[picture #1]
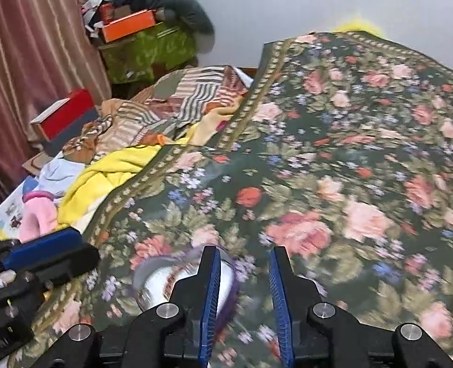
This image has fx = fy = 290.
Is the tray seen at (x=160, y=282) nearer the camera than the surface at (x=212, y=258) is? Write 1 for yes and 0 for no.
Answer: 0
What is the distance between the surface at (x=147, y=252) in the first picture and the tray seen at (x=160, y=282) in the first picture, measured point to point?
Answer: 58 millimeters
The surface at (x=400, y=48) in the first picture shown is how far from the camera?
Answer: 611 millimeters
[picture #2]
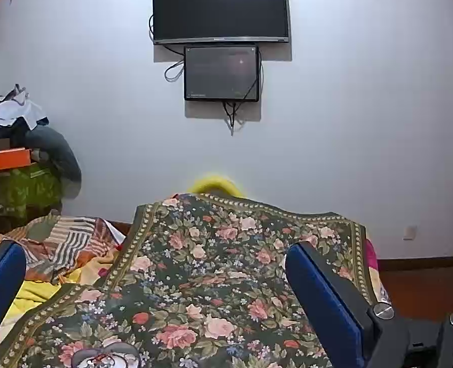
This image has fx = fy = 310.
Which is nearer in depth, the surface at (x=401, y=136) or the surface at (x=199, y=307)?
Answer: the surface at (x=199, y=307)
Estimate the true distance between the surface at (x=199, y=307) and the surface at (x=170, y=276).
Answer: 250 millimeters
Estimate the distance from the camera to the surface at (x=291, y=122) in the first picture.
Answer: 552 millimeters
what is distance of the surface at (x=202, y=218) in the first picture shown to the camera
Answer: 342 millimeters
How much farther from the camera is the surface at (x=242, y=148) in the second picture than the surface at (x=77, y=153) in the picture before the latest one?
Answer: 891 millimeters
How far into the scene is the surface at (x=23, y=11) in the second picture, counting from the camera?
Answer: 1612 millimeters
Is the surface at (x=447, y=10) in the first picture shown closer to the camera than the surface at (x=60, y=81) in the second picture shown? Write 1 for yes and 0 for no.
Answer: 1
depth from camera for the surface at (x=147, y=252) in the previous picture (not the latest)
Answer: 313 millimeters
